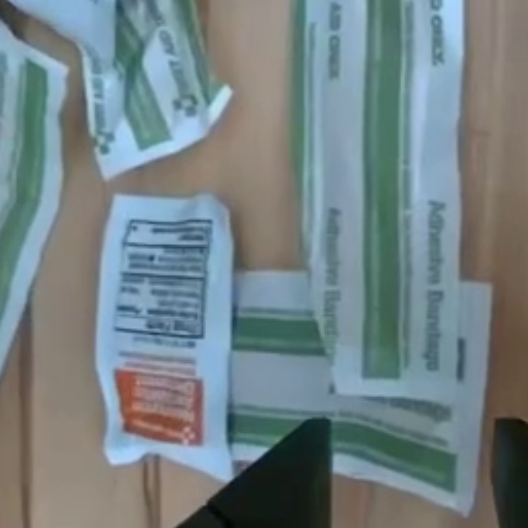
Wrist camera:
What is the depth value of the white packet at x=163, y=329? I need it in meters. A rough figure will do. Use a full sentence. The estimated depth of the white packet at x=163, y=329 from the camera is 0.14 m.
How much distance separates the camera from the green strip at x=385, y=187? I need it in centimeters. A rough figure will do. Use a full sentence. The green strip at x=385, y=187 sits 12 cm from the camera.
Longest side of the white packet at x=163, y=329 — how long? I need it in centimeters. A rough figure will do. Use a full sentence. The actual length of the white packet at x=163, y=329 is close to 6 cm.
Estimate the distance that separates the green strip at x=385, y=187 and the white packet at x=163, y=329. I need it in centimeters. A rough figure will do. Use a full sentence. distance from the green strip at x=385, y=187 to the white packet at x=163, y=329 is roughly 6 cm
